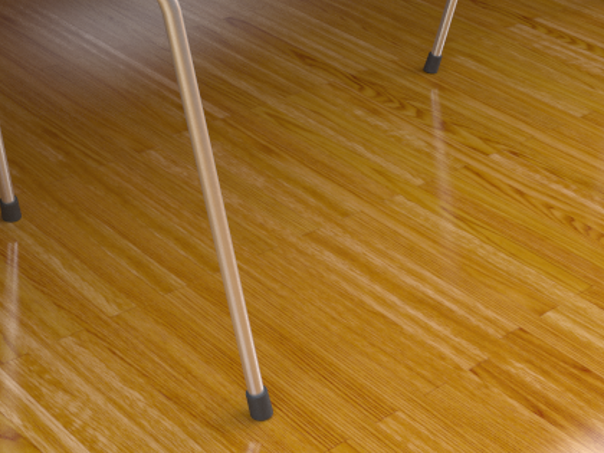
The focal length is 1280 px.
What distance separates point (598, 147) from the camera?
1369 mm

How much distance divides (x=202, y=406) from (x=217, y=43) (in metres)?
0.69

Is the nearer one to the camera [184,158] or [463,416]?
[463,416]

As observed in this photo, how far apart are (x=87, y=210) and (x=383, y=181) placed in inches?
11.6

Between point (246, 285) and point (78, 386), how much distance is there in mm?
190

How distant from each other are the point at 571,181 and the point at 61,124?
54 centimetres

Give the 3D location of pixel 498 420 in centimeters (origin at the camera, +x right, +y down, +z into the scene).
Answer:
(15, 15, 97)

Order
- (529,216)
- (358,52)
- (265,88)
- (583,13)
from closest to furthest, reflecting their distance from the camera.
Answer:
(529,216)
(265,88)
(358,52)
(583,13)

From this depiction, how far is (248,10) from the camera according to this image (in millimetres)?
1660

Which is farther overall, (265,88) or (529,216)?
(265,88)

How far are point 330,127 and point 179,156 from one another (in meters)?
0.18

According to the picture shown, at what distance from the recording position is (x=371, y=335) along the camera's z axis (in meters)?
1.06

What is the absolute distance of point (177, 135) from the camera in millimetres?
1349

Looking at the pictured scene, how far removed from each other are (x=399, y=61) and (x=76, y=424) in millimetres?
742

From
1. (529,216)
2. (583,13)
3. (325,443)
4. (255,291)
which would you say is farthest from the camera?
(583,13)

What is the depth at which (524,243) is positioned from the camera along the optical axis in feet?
3.92

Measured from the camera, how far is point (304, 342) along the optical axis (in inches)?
41.2

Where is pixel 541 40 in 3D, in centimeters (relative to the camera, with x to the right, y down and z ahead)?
(31, -24, 162)

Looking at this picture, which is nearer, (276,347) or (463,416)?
(463,416)

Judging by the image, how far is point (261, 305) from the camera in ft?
3.58

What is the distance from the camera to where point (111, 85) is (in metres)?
1.45

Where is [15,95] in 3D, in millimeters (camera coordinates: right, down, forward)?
(-316, -145, 1415)

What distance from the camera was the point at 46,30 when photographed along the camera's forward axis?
1572mm
